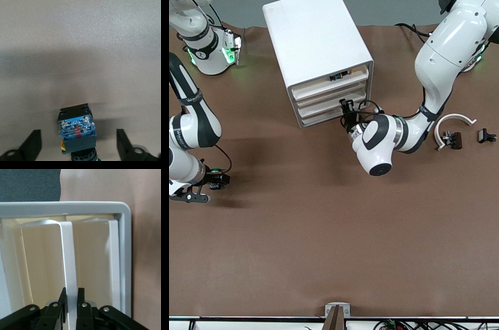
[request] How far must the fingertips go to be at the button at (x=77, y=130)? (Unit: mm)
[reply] 30 mm
